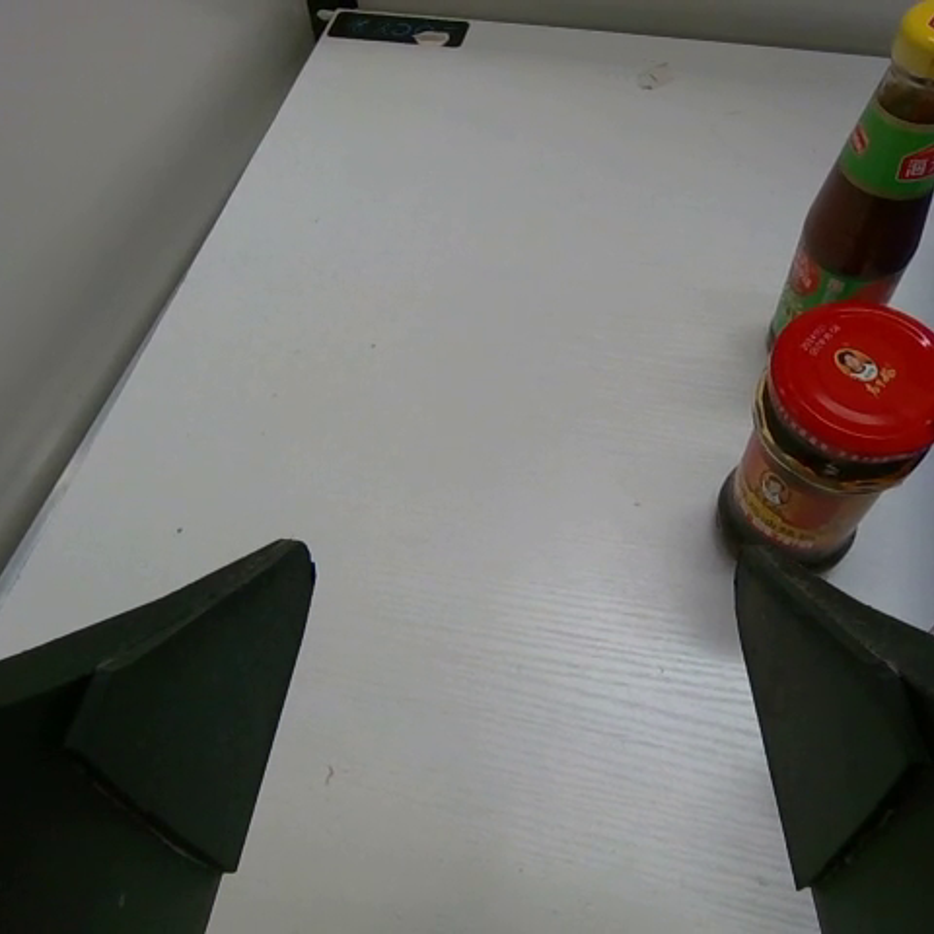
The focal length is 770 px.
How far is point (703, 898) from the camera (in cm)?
30.8
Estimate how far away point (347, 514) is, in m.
0.398
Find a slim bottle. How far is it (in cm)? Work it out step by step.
Location: (868, 213)
Edges: (838, 160), (931, 195)
Span in pixels = sqrt((931 - 838)^2 + (195 - 160)^2) = 99 px
Real span ≈ 4.1 cm
Distance = focal length * real span / span in pixels = 770 * 4.1 / 99 = 31.9 cm
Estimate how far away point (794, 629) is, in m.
0.112
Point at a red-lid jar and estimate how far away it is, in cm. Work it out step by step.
Location: (861, 388)
Edges: (756, 407), (917, 464)
Span in pixels = sqrt((917 - 756)^2 + (464 - 407)^2) = 171 px
Real span ≈ 5.8 cm
Distance = focal length * real span / span in pixels = 770 * 5.8 / 171 = 26.1 cm
